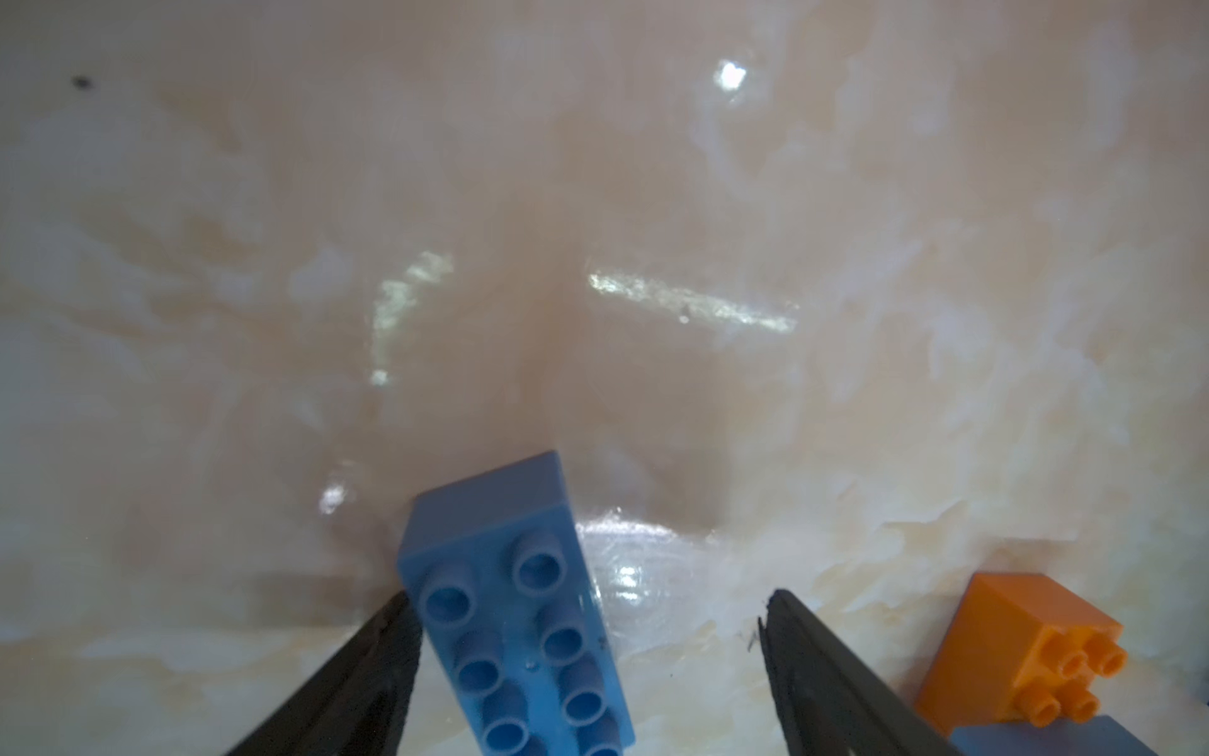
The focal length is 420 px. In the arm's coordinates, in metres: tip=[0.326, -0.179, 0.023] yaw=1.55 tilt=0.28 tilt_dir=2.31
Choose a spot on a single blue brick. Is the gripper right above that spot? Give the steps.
Single blue brick: pixel (516, 622)
Where the gripper would land: (598, 609)
Gap right in the picture ~ -0.017 m
Gap up in the picture ~ 0.011 m, ignoring height (the point only appears below the landing spot because of the viewpoint)
Picture right, in the arm's axes = (cos(yaw), sin(yaw)) = (cos(1.55), sin(1.55)) = (0.021, 1.000)
Picture up, in the arm's axes = (-sin(yaw), cos(yaw)) = (-1.000, 0.021)
Move = gap right * picture right + gap up * picture up = -0.017 * (0.021, 1.000) + 0.011 * (-1.000, 0.021) = (-0.011, -0.017) m
Target = tip + move = (0.326, -0.179) + (-0.011, -0.017) = (0.315, -0.196) m
Distance to move = sqrt((-0.011)**2 + (-0.017)**2) = 0.02025 m
Lined up (within 0.02 m)? 0.02025 >= 0.02, so no
